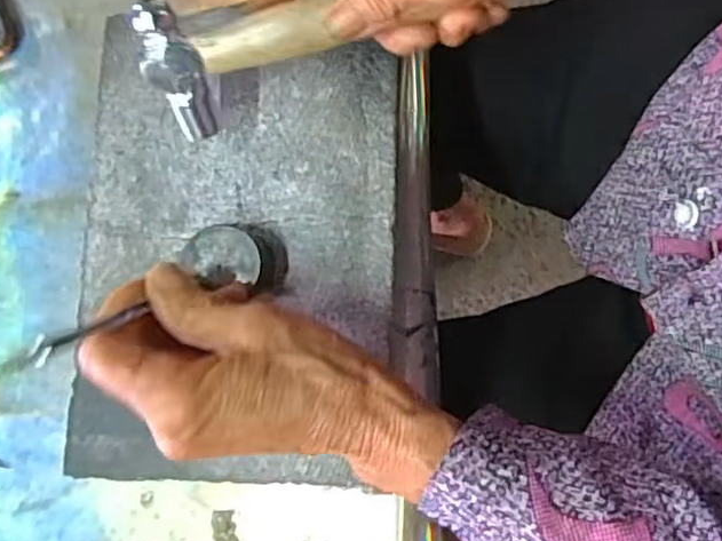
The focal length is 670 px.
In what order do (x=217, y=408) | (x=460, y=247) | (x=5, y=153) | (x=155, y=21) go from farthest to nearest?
(x=460, y=247) → (x=5, y=153) → (x=155, y=21) → (x=217, y=408)

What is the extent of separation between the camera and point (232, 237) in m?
0.326

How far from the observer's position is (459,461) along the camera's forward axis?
0.842ft

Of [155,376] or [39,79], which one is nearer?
[155,376]

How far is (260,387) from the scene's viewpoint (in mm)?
257

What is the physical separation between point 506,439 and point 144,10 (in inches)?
9.28

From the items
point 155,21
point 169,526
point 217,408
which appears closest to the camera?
point 217,408

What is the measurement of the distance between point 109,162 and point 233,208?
0.069 metres

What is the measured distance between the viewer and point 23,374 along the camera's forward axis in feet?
1.400

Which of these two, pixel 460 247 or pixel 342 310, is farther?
pixel 460 247

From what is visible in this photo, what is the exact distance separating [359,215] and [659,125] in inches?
6.82

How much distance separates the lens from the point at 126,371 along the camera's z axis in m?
0.260

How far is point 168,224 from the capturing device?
35.4 centimetres

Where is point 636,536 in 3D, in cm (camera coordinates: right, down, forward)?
(10.2, 9.8, 24.1)

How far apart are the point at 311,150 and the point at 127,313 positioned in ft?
0.391

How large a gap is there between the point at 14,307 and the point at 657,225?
362 millimetres

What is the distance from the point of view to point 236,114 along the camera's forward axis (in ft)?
1.155

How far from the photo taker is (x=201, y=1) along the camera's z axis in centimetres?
43.2

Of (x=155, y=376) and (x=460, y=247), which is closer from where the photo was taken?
(x=155, y=376)

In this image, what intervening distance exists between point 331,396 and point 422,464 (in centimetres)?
4.3

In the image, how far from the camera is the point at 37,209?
43.6 cm

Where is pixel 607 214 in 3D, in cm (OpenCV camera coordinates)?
(14.5, -3.3, 37.5)

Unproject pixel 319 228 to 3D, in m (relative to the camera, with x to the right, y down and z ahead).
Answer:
(-0.018, -0.022, 0.338)
